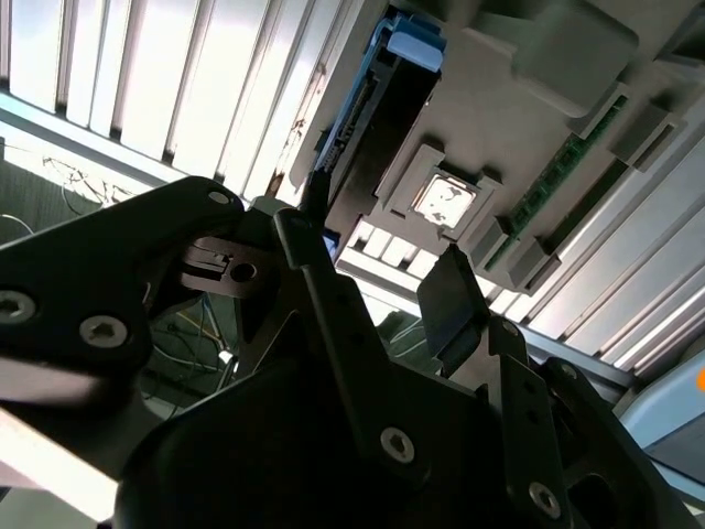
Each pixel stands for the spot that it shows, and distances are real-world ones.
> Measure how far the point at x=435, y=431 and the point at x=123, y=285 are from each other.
about 6.1 centimetres
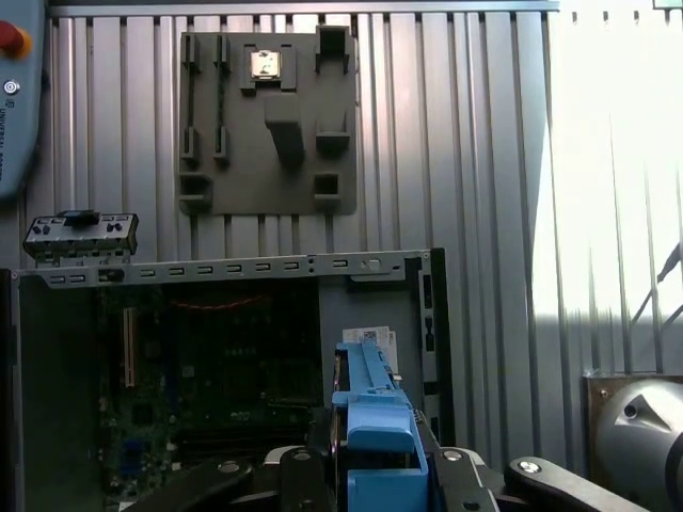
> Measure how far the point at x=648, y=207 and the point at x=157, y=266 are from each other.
about 56.9 centimetres
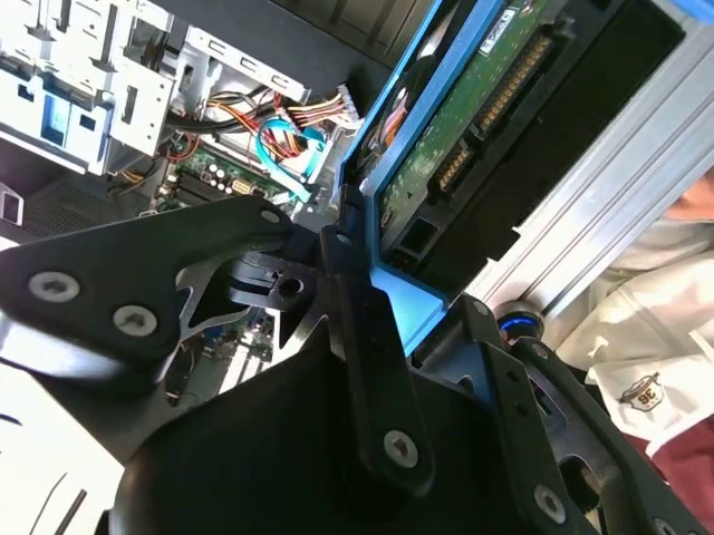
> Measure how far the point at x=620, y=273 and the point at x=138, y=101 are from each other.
about 80.1 centimetres
